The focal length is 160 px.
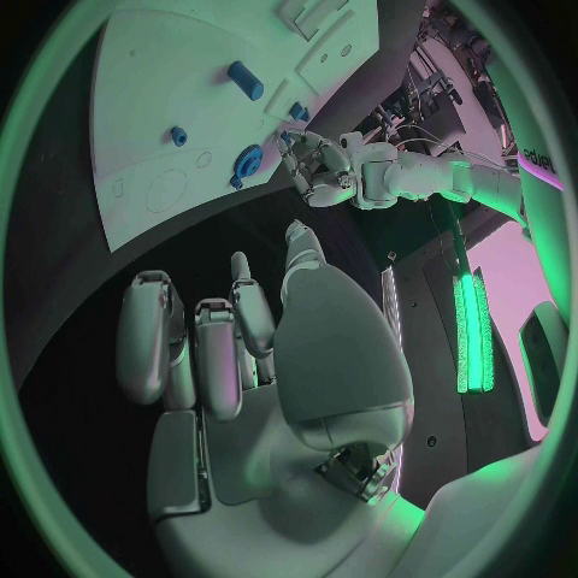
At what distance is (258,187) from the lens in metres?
0.44

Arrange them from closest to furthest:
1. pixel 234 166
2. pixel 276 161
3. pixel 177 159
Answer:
pixel 177 159, pixel 234 166, pixel 276 161

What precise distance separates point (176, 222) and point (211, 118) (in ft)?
0.58

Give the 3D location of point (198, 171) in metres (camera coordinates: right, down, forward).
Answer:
(-0.126, -0.137, 0.195)

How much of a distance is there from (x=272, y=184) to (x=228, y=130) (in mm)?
344

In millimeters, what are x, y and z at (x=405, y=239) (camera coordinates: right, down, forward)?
(2376, -779, 2620)

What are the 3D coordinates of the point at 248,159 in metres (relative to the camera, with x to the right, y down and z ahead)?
(-0.064, -0.184, 0.251)

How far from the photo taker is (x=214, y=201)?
31.8cm

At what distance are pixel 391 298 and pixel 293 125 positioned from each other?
314.0 cm

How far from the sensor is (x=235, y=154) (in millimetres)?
230

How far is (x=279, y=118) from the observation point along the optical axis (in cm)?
22.4

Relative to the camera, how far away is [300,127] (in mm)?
294

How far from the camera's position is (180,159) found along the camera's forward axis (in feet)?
0.50

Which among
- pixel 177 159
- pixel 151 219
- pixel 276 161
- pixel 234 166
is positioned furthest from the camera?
pixel 276 161

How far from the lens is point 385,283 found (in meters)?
2.93

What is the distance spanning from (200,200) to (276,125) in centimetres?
17.6

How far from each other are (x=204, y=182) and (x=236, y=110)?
0.11 m

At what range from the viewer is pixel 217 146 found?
18.4cm

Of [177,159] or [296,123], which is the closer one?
[177,159]

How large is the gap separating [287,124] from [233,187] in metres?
0.15

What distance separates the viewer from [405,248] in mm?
2715

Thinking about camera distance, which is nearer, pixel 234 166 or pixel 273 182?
pixel 234 166

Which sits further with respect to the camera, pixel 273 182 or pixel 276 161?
pixel 273 182
